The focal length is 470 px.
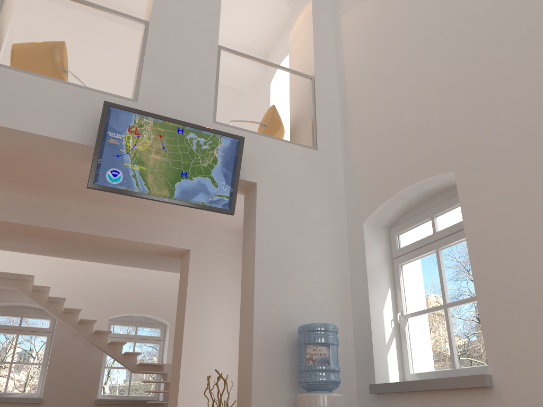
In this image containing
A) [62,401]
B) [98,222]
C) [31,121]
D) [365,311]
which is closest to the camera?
[31,121]

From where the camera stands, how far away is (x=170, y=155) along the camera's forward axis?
14.7ft

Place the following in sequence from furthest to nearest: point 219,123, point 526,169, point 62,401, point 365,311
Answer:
point 62,401 → point 219,123 → point 365,311 → point 526,169

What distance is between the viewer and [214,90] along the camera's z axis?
17.2 ft

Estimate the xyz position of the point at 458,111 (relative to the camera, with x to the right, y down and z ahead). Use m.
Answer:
(1.61, -0.80, 4.06)

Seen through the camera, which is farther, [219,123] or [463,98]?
[219,123]

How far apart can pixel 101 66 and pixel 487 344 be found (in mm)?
4281

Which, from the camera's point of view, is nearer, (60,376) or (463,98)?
(463,98)

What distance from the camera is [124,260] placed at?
8.91 metres

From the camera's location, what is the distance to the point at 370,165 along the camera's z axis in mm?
5125

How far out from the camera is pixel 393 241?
5.04 m

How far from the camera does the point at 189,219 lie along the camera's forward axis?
7.02 metres

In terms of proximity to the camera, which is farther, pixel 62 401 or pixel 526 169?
pixel 62 401

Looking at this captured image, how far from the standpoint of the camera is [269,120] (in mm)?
5443

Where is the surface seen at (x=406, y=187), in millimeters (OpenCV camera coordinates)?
(1292, -155, 4504)

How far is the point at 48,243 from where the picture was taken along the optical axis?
8045mm

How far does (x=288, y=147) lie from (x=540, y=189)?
2.79m

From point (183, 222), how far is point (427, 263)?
373 centimetres

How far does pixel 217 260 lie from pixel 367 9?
4064 mm

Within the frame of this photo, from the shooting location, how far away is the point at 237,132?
16.9ft

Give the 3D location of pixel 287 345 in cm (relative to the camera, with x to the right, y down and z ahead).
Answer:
(15, 135, 447)

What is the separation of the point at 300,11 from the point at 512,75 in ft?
13.2

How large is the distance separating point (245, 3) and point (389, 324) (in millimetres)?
5752
